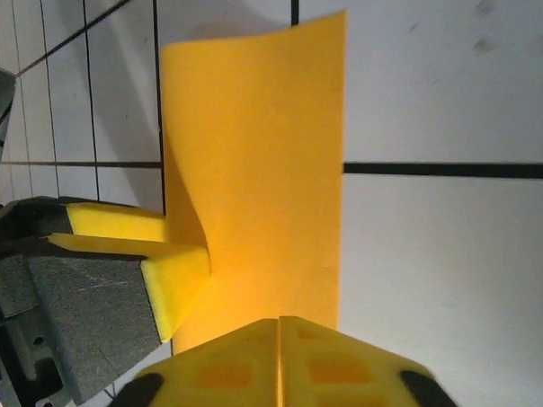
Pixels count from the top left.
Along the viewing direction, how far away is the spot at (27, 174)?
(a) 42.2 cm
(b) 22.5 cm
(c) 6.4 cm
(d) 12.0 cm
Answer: (a)
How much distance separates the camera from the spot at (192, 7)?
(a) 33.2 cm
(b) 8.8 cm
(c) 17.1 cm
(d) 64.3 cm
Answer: (c)
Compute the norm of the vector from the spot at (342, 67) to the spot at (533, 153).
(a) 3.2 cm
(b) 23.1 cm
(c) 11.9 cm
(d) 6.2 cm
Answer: (d)
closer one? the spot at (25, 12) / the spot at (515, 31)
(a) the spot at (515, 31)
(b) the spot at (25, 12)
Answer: (a)
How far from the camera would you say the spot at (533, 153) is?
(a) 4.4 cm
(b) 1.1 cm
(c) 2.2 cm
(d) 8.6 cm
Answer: (d)
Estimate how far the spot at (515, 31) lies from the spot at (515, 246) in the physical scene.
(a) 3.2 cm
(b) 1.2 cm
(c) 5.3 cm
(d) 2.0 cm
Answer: (c)
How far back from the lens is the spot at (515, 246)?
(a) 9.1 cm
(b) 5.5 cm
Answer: (a)
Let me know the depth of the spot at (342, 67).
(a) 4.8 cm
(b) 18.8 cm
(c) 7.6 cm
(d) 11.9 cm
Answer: (d)
